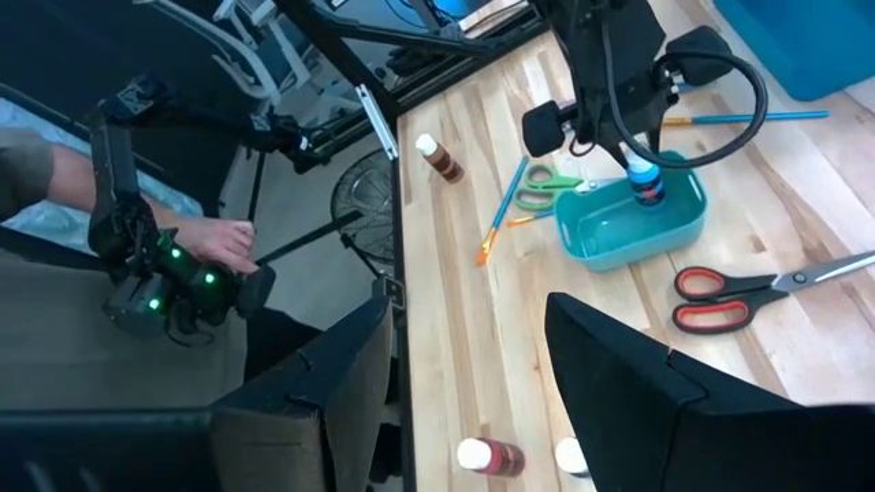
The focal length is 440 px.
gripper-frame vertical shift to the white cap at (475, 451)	28.3 cm down
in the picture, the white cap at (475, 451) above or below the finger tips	Below
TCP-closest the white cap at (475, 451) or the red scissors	The white cap
